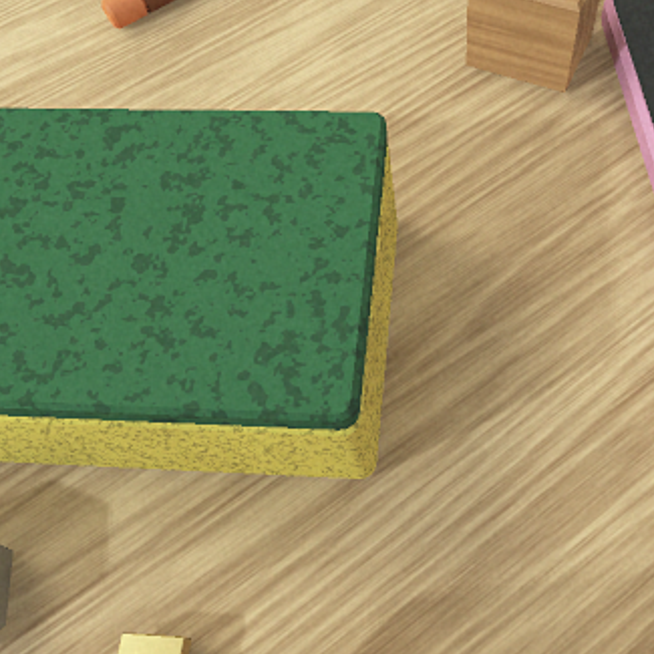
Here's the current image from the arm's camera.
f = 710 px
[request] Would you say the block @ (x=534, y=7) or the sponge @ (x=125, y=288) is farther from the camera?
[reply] The block
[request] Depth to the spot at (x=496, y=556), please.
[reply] 5.4 in
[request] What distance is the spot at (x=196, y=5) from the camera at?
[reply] 8.9 in
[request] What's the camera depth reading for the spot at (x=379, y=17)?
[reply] 8.4 in
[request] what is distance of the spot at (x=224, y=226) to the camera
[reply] 5.5 in
